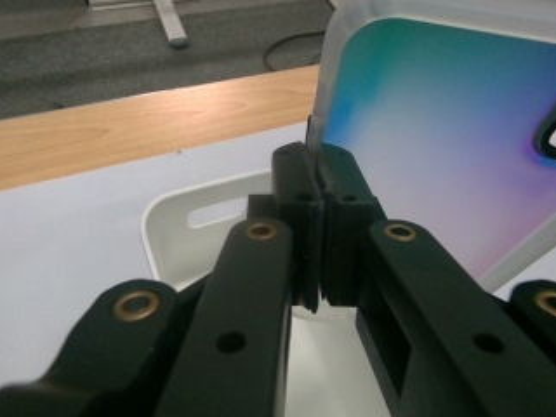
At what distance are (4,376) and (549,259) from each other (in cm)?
44.3

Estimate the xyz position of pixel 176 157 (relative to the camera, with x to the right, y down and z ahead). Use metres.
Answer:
(-0.092, -0.046, 0.342)

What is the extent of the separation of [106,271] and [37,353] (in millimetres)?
66

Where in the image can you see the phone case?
(471, 148)

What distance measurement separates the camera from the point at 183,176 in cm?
33.2

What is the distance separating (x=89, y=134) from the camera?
36.7cm

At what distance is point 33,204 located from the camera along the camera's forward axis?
29.8 centimetres

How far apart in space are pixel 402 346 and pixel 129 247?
260 mm

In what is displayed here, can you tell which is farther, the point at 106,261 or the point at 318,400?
the point at 106,261

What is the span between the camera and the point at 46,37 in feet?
4.471

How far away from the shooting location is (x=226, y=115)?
15.93 inches

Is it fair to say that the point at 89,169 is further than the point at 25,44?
No

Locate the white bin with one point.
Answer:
(202, 223)

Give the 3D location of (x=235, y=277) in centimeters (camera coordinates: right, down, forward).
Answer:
(-0.8, 1.2, 6.7)

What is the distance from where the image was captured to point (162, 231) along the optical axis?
0.229m

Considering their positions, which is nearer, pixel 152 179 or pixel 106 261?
pixel 106 261

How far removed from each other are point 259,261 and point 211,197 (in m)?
0.160

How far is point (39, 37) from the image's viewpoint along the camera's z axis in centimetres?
135.8

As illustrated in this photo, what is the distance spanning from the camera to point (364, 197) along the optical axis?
0.088 meters
